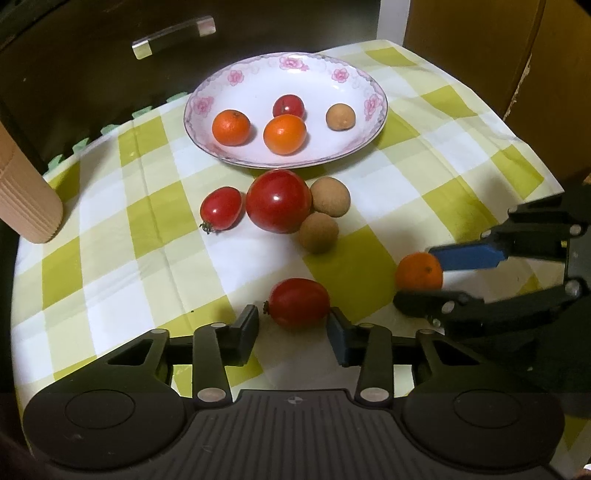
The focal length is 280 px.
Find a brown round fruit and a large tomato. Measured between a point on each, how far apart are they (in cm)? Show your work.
Brown round fruit: pixel (331, 197), depth ≈ 17.9 cm
Large tomato: pixel (277, 199), depth ≈ 16.3 cm
Gap in the image plane ≈ 3.5 cm
Depth gap = 17.9 - 16.3 = 1.6 cm
Distance = √(gap in the image plane² + depth gap²) = √(3.5² + 1.6²) = 3.8 cm
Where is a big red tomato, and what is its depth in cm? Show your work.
Position in the image: (298, 302)
Edges: (265, 303), (329, 303)
Apparent span = 329 - 265 = 64 px
Physical span ≈ 3.4 cm
Distance from the camera = focal length × physical span / apparent span = 280 × 3.4 / 64 = 14.9 cm
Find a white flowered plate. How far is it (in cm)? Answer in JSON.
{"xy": [249, 85], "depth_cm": 25.2}
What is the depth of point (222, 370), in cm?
7.3
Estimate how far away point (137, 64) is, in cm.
21.5
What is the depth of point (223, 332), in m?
0.106
